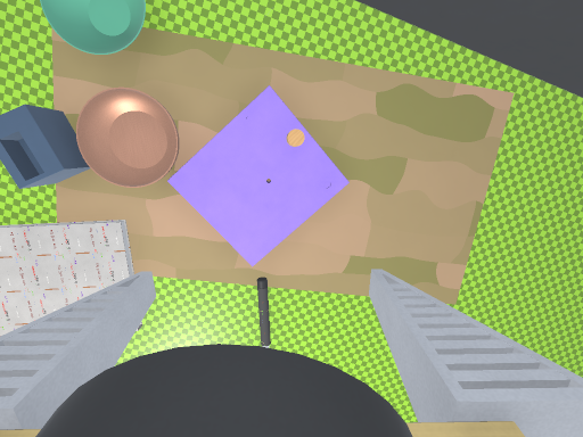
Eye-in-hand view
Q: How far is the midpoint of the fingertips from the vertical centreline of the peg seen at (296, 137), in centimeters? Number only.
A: 8
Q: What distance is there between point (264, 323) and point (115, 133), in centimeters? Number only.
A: 34
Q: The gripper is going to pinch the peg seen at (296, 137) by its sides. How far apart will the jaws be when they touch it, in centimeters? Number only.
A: 2
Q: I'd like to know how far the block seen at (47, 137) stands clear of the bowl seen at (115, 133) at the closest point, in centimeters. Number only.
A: 1
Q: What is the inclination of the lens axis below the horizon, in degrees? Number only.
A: 77
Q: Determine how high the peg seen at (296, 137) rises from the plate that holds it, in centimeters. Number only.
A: 3
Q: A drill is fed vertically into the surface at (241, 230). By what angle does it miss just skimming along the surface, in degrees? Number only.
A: 90
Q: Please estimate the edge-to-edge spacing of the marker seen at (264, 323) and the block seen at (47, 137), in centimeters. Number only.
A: 28
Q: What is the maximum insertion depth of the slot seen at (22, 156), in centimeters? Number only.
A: 3
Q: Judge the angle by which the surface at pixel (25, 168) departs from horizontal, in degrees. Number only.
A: 89
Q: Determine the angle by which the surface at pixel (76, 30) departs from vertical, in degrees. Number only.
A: 44
